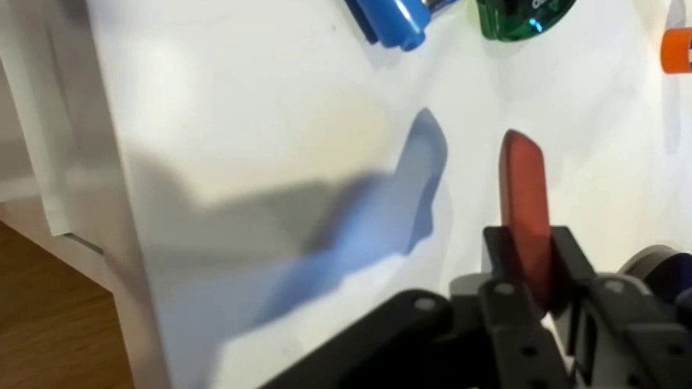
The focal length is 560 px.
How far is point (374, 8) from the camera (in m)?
0.167
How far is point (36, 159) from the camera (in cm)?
25.0
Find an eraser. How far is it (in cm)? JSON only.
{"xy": [523, 193], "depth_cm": 16.3}
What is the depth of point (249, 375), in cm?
16.4
